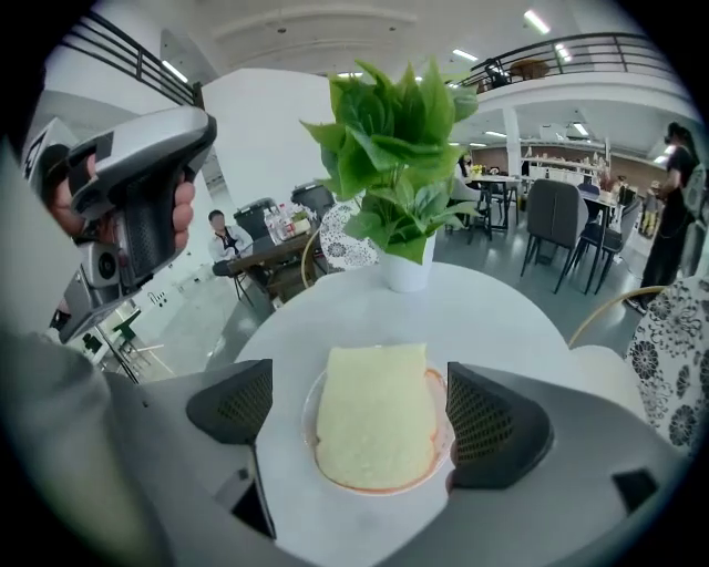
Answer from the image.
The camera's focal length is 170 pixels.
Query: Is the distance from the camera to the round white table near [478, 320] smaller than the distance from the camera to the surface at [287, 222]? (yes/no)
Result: yes
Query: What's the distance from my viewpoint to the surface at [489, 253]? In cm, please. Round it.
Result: 159 cm
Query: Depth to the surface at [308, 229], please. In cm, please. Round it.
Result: 114 cm
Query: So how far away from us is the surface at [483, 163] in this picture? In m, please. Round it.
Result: 6.45 m
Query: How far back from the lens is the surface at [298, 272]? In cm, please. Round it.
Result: 146 cm
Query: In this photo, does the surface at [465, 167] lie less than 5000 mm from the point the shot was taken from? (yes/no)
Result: yes
